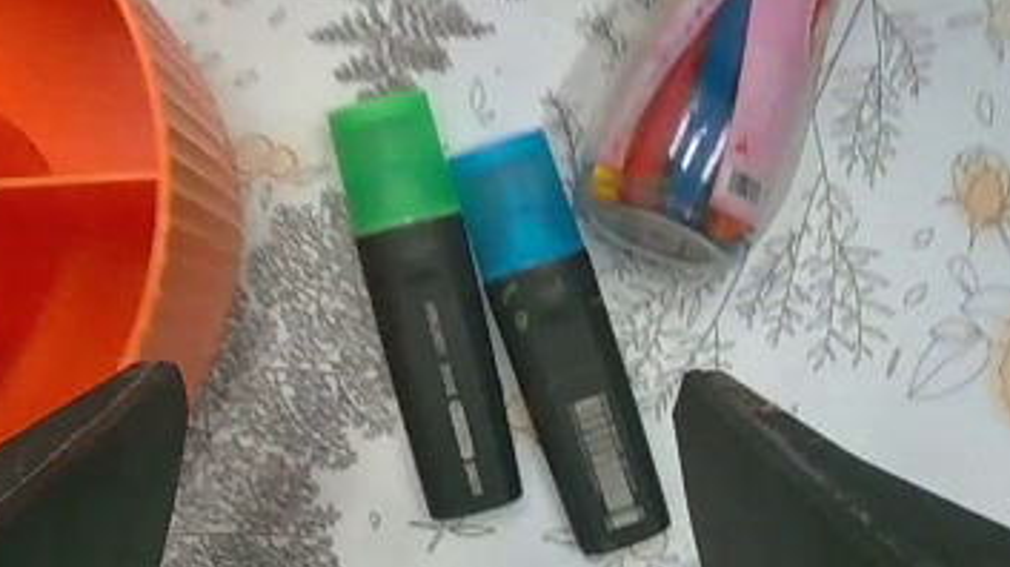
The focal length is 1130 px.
- Give the true size of the blue-capped marker near (533, 262) along its longest axis. I need it in inches.
- roughly 4.1 inches
- Do you know how wide the blue-capped marker near (533, 262) is (inches)?
- roughly 1.0 inches
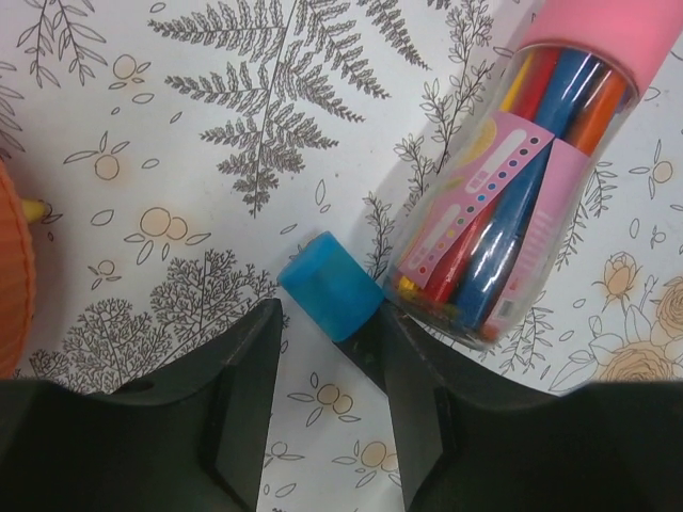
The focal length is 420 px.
- Do you know how wide the cap near (326, 282) is (inches)?
- roughly 1.3 inches
